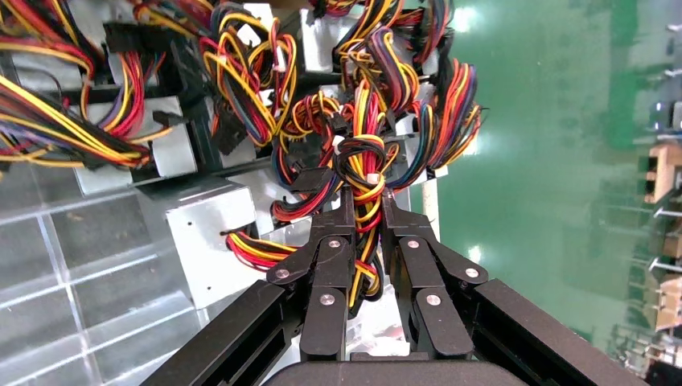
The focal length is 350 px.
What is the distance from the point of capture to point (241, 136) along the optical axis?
0.300 metres

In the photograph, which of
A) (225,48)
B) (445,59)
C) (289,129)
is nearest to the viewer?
(225,48)

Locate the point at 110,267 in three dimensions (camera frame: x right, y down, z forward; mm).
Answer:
(-266, 80, 397)

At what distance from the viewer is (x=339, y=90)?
0.395 metres

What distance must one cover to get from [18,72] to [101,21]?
0.063 metres

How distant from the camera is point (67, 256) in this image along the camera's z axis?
1.220 feet

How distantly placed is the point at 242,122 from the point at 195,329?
1.076ft

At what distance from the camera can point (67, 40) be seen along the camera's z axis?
0.751ft

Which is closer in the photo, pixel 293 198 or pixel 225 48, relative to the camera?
pixel 225 48

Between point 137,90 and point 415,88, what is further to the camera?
point 415,88

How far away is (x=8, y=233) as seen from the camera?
34.1 cm

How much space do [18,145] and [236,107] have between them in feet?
0.474

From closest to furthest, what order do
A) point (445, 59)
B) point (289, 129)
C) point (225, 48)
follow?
point (225, 48), point (289, 129), point (445, 59)

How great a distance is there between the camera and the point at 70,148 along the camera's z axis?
22.3 cm

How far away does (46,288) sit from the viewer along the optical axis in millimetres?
363

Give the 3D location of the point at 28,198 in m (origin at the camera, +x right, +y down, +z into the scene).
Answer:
(-0.313, 0.001, 0.346)

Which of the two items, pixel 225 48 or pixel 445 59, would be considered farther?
pixel 445 59

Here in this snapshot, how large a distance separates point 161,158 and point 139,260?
191 mm

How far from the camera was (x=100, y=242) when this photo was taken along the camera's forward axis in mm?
388

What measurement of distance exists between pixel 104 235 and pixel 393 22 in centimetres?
39.2

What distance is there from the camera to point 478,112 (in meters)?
0.471

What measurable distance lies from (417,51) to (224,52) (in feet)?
0.949

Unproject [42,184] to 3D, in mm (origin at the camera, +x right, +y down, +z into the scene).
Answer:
(-304, -13, 350)
